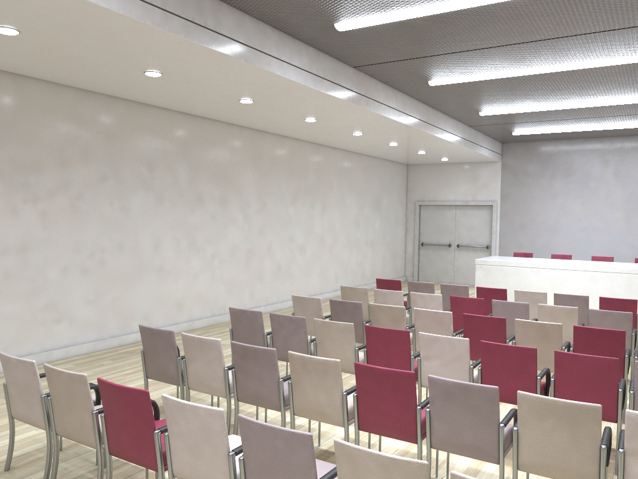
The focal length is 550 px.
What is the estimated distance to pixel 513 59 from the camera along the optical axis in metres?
7.27

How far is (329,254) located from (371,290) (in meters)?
2.17

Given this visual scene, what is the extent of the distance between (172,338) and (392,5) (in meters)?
3.82

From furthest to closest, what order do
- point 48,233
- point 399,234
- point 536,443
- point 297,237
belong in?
point 399,234 → point 297,237 → point 48,233 → point 536,443

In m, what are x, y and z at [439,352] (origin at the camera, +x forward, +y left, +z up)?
(4.79, -1.05, -0.98)

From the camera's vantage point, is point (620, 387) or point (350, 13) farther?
point (350, 13)

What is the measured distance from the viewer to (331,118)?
9072 millimetres

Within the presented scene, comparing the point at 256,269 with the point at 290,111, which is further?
the point at 256,269

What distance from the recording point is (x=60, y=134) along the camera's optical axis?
703 cm

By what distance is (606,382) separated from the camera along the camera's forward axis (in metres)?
4.13

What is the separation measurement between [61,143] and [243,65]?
277 centimetres

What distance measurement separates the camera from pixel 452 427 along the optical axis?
11.5 ft

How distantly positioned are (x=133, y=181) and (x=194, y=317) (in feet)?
8.22

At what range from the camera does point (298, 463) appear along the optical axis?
2612 mm

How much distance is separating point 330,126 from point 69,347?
556 cm

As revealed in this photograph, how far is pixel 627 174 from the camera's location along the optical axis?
13.6m

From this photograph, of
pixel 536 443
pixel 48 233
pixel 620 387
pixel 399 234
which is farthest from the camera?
pixel 399 234

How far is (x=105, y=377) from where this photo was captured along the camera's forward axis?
6.37m

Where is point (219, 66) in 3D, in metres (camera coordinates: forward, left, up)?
(6.01, 1.09, 1.88)

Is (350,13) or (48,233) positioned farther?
(48,233)

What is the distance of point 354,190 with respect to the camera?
13.8 metres

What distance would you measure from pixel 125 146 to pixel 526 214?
428 inches

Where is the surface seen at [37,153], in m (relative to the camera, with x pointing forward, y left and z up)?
(6.78, 3.45, 1.07)
